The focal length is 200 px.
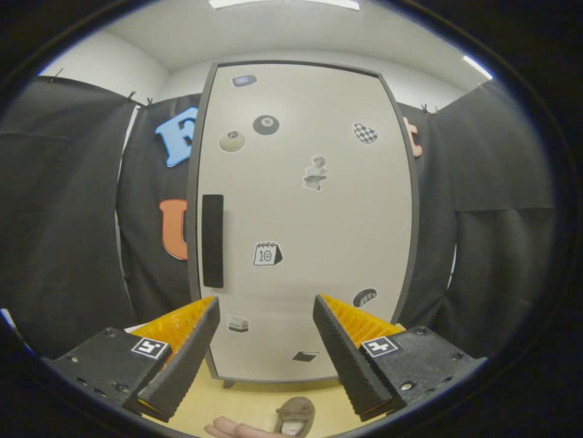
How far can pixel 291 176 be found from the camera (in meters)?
0.291

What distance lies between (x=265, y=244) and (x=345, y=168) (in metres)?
0.180

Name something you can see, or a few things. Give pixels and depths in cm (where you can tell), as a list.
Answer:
- cabinet [305,219]: 29.5 cm
- dark vertical handle [212,241]: 27.1 cm
- pale floor [256,398]

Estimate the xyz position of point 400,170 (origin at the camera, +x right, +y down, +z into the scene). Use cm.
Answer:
(18.9, -9.5, 29.6)

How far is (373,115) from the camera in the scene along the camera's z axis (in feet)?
0.955

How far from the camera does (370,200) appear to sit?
297 millimetres

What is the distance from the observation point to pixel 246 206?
11.41 inches

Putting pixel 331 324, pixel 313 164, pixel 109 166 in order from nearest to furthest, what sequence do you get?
pixel 331 324 < pixel 313 164 < pixel 109 166

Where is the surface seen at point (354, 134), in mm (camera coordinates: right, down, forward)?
(108, -158, 292)

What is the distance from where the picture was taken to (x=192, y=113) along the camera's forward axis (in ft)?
2.718

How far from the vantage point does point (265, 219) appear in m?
0.292

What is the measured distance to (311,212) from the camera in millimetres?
295

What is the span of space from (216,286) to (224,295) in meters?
0.035

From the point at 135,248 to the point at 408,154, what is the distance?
1281mm

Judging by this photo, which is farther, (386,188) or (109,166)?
(109,166)

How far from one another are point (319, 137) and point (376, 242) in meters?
0.210

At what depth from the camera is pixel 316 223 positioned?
29.6 centimetres

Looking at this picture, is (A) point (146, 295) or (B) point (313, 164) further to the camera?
(A) point (146, 295)
